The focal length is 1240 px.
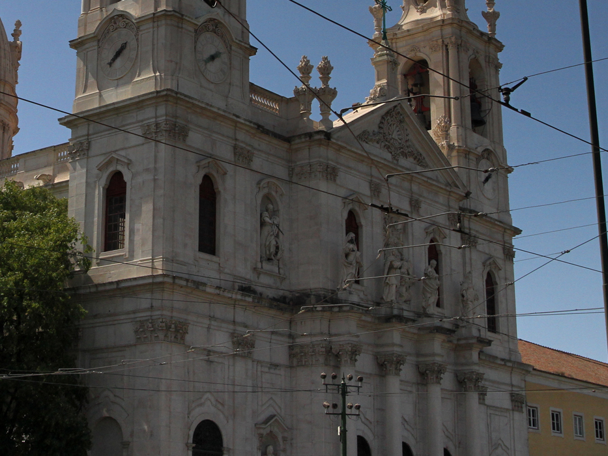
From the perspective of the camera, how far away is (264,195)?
36954 millimetres

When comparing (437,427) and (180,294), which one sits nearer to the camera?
(180,294)

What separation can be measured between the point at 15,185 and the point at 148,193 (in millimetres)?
4023

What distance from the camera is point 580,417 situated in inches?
2119

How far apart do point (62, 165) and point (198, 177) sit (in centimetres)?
797

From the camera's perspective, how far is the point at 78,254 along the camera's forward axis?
3225 cm

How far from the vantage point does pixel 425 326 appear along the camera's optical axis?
40.1 metres

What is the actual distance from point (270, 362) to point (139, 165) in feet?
22.3

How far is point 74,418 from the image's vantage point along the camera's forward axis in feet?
97.4

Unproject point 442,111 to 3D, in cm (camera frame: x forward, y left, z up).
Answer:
(4796, -522, 445)

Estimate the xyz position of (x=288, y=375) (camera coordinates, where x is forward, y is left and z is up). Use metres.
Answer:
(36.11, 0.46, -4.27)

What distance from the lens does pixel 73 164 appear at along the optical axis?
116 ft

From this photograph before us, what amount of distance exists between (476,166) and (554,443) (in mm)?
12510

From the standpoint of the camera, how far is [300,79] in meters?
33.5

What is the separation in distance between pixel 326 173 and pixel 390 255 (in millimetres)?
3469

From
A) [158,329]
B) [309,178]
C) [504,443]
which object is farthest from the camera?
[504,443]

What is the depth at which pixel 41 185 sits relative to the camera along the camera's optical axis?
127 feet

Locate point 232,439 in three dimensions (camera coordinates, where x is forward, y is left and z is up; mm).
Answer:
(33559, 1915, -5712)

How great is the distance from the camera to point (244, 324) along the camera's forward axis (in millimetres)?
34617

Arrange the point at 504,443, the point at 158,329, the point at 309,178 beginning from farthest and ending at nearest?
the point at 504,443 → the point at 309,178 → the point at 158,329

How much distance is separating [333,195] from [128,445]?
1035 centimetres

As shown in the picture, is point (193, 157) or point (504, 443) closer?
point (193, 157)

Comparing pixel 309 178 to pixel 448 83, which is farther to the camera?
pixel 448 83
